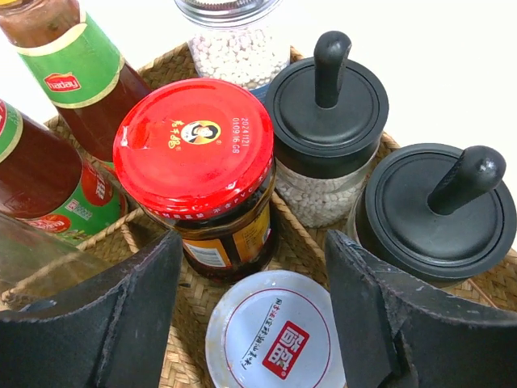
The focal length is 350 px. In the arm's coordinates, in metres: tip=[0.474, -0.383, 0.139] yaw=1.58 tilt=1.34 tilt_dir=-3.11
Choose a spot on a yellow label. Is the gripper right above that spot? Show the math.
Yellow label: at (250, 238)
Spot straight below the gripper: (267, 291)
Offset right in the image: about -0.003 m
Offset up in the image: about 0.010 m
Image right, in the arm's axes = (cos(yaw), sin(yaw)) = (cos(1.58), sin(1.58)) = (-0.009, 1.000)
Image up, in the arm's axes = (-sin(yaw), cos(yaw)) = (-1.000, -0.009)
Move = offset right * image right + offset up * image up = -0.003 * (-0.009, 1.000) + 0.010 * (-1.000, -0.009) = (-0.010, -0.003) m
Target = tip + move = (0.474, -0.383) + (-0.010, -0.003) = (0.464, -0.386) m
Distance to move = sqrt((-0.010)^2 + (-0.003)^2) = 0.010 m
Lined up (within 0.02 m)? 0.010 < 0.02, so yes
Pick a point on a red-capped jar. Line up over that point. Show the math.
Red-capped jar: at (192, 145)
Spot straight below the gripper: (267, 291)
Offset right in the image: about -0.020 m
Offset up in the image: about 0.029 m
Image right, in the arm's axes = (cos(yaw), sin(yaw)) = (cos(1.58), sin(1.58)) = (-0.009, 1.000)
Image up, in the arm's axes = (-sin(yaw), cos(yaw)) = (-1.000, -0.009)
Move = offset right * image right + offset up * image up = -0.020 * (-0.009, 1.000) + 0.029 * (-1.000, -0.009) = (-0.029, -0.020) m
Target = tip + move = (0.474, -0.383) + (-0.029, -0.020) = (0.445, -0.403) m
Distance to move = sqrt((-0.029)^2 + (-0.020)^2) = 0.035 m
Lined up already (within 0.02 m)? 0.035 >= 0.02, so no
